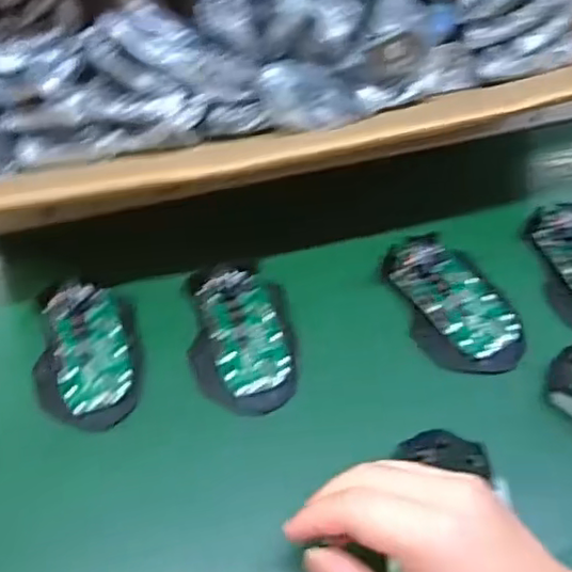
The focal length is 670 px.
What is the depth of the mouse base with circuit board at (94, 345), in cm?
46.3
